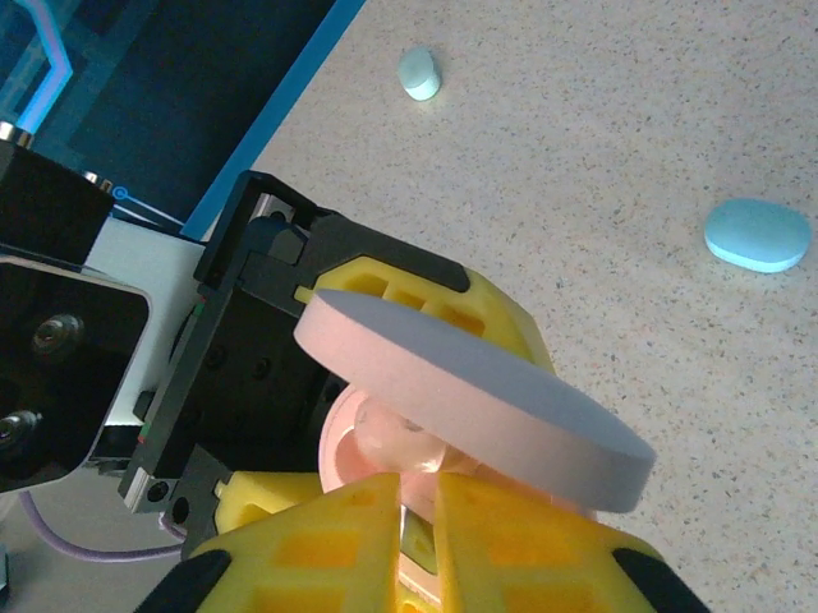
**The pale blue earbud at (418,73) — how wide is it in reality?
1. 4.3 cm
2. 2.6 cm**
1

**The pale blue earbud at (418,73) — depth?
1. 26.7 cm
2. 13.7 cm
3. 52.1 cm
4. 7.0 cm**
3

